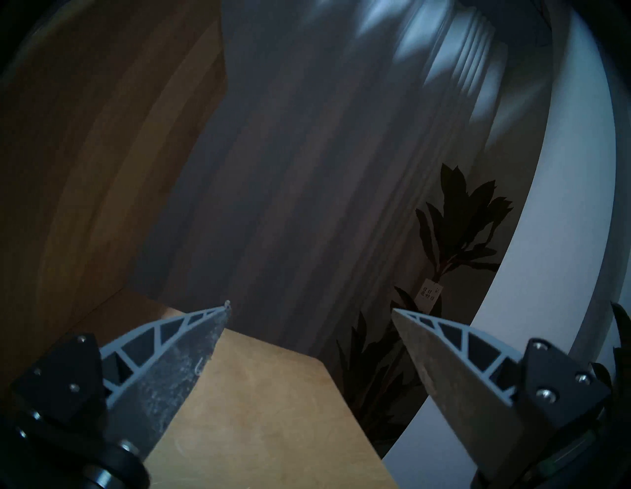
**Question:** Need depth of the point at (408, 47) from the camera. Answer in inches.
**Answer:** 42.1 inches

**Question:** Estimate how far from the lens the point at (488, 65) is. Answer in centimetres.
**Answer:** 124.9 centimetres

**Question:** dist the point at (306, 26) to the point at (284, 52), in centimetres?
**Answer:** 17.3 centimetres

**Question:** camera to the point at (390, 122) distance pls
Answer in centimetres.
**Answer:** 106.4 centimetres

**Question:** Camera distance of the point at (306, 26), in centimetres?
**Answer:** 90.0 centimetres

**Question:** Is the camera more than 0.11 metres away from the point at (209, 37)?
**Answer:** yes

